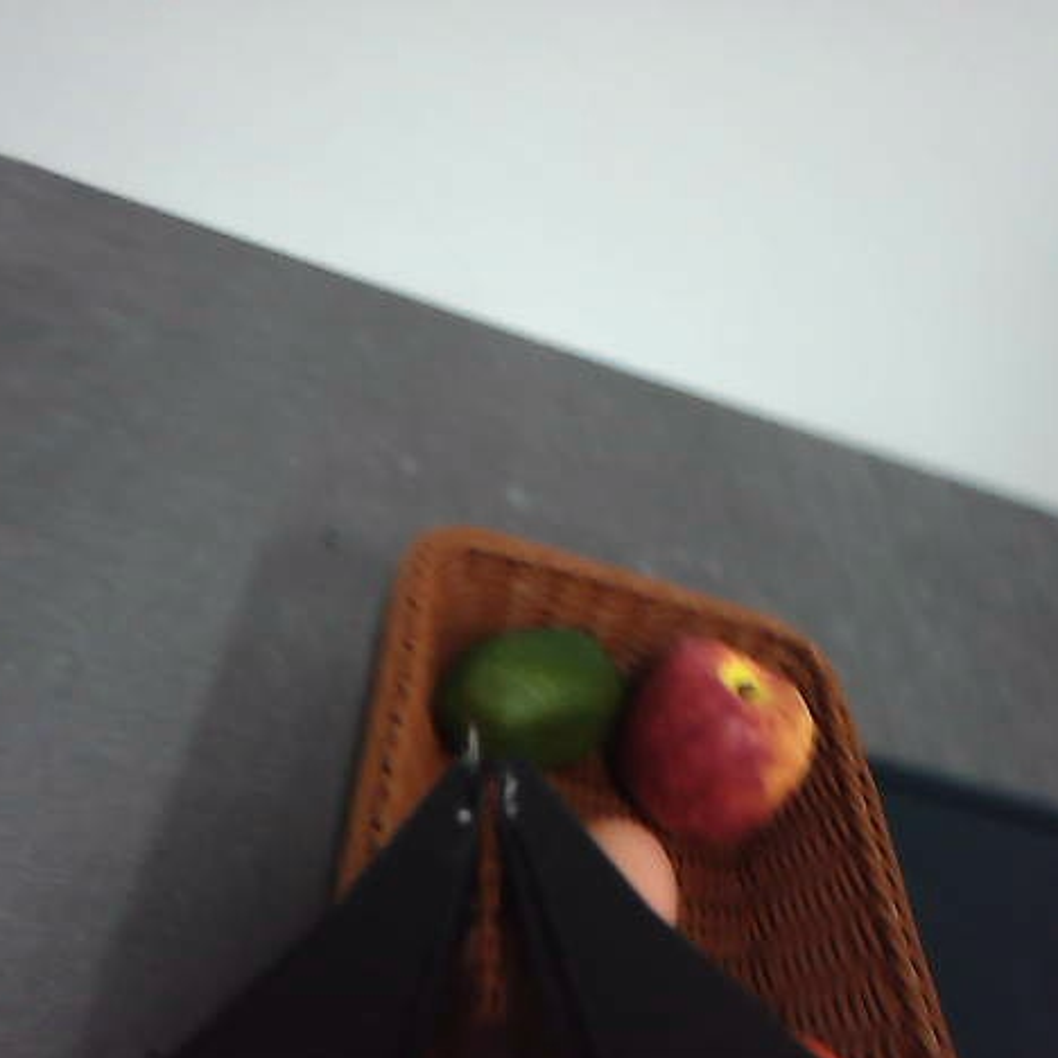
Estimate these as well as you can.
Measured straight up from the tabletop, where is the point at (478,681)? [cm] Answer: around 5.8 cm
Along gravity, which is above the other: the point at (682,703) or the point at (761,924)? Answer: the point at (682,703)
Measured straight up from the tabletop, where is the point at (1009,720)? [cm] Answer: around 0.0 cm
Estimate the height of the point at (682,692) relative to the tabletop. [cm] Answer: around 7.5 cm
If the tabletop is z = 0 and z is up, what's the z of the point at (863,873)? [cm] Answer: around 6.0 cm
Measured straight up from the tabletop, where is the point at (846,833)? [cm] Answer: around 5.6 cm
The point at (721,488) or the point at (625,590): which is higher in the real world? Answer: the point at (625,590)
